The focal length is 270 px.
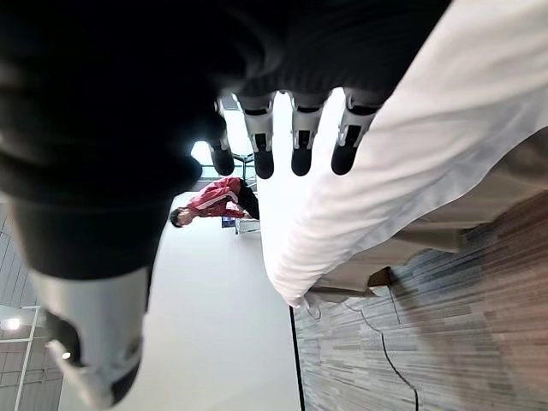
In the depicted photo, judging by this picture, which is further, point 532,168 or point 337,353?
point 337,353

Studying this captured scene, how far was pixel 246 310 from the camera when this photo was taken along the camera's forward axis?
2495 mm

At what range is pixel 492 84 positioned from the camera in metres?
0.18

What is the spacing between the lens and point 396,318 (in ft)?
3.47

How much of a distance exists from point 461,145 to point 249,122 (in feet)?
0.66

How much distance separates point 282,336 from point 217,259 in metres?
0.94

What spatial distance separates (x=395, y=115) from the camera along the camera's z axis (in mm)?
245

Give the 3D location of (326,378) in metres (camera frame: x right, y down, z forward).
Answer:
(0.418, 1.021, 1.728)

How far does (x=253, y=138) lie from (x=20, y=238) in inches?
4.46

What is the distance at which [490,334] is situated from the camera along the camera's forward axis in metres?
0.70

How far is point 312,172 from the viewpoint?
16.09 inches

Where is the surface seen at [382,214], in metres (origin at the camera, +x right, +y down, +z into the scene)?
(0.170, -0.006, 0.379)

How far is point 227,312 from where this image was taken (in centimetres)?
247.1

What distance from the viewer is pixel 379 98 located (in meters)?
0.09

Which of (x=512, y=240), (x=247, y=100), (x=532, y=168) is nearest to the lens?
(x=247, y=100)

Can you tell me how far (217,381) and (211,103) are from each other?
2659 mm

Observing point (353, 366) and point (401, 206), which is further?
point (353, 366)

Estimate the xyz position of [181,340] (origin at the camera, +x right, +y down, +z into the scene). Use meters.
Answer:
(-0.692, 1.063, 2.367)

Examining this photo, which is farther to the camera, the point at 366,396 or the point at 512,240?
the point at 366,396

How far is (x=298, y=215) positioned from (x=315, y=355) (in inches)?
68.48

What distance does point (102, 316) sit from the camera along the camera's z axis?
7.3 cm

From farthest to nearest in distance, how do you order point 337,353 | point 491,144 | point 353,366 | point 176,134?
1. point 337,353
2. point 353,366
3. point 491,144
4. point 176,134

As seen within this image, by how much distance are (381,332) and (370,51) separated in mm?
1299
